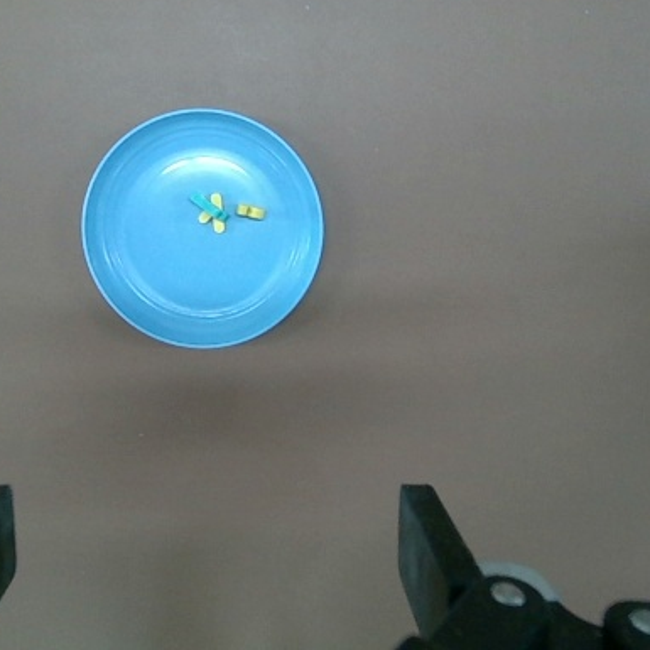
Q: lateral offset of the blue plate @ (198, 287) from the end effector's fingertips. A rough figure will do. 3 centimetres left.
Forward gap along the approach axis between gripper tips and the blue plate @ (198, 287)? A rough figure will do. 40 centimetres.
